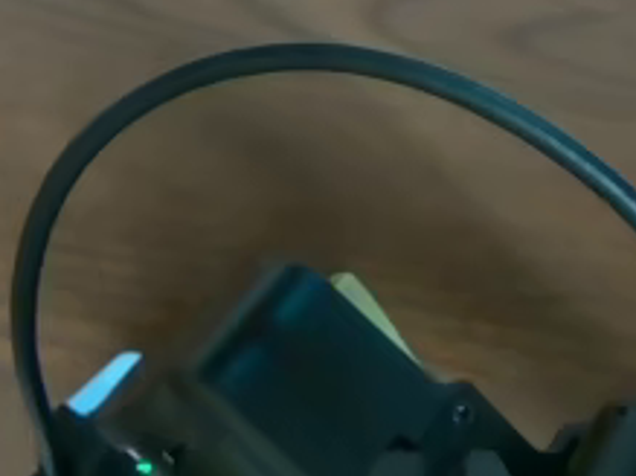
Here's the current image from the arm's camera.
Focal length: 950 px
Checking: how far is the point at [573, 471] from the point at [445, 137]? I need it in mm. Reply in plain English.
approx 427 mm
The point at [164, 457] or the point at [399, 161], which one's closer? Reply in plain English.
Looks like the point at [164, 457].
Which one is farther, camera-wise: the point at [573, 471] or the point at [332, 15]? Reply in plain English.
That would be the point at [332, 15].
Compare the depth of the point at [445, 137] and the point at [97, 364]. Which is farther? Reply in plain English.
I'd go with the point at [445, 137].
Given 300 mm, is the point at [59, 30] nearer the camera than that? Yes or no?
no
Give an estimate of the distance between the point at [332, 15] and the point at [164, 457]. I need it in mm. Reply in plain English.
~449 mm
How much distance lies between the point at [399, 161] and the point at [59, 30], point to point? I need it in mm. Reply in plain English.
Just about 213 mm.
